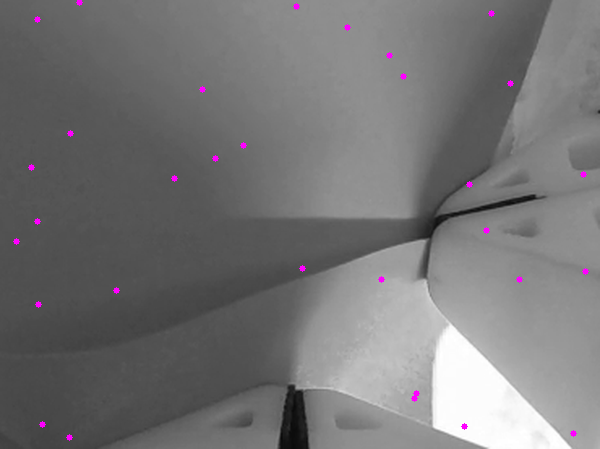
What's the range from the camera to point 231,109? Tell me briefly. 0.068 m, roughly.
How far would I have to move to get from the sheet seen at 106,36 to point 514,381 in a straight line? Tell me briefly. roughly 0.076 m
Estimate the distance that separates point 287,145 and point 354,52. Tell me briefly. Estimated: 0.014 m.
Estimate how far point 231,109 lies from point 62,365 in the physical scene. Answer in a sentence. I'd say 0.032 m.
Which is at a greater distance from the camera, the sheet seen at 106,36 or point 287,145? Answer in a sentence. It would be point 287,145.
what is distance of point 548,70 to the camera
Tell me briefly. Close to 0.113 m.
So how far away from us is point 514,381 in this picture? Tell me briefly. Roughly 0.097 m from the viewpoint.
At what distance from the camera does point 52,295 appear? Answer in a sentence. The camera is 0.062 m from point 52,295.
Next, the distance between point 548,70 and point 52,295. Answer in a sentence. I get 0.092 m.
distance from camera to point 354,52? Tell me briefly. Estimated at 0.077 m.
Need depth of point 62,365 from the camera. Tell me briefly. 0.066 m or so.
